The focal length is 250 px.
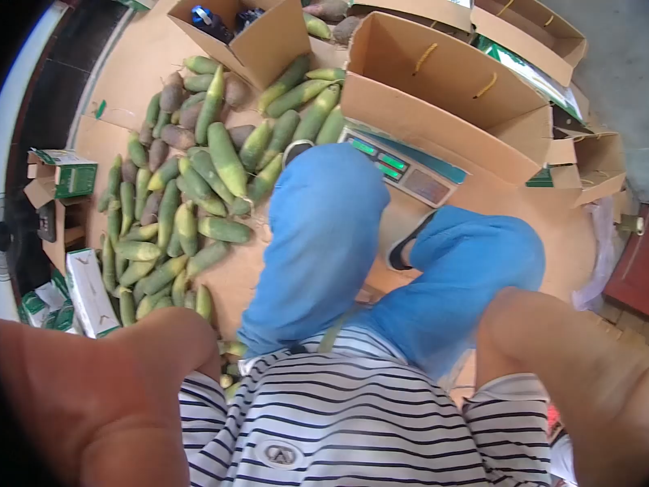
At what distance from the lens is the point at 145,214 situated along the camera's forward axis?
0.679 m

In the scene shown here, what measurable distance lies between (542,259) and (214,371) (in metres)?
0.416

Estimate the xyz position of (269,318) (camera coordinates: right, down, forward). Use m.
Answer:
(-0.079, 0.104, 0.332)

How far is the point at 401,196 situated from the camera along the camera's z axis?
0.675 meters

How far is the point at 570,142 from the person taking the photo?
0.343 metres

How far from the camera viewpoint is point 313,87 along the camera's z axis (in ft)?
1.966

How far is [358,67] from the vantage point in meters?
0.450

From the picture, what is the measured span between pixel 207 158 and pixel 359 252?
0.529 metres

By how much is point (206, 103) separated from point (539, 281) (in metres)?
0.842

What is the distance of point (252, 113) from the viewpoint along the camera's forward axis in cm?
67.2

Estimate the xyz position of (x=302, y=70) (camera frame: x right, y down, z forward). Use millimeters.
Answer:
(-77, -493, 590)

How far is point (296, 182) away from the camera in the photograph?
230 mm

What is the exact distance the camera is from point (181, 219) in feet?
2.153

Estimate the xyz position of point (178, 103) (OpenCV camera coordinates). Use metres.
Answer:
(-0.494, -0.444, 0.617)

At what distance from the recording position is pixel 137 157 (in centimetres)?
65.8
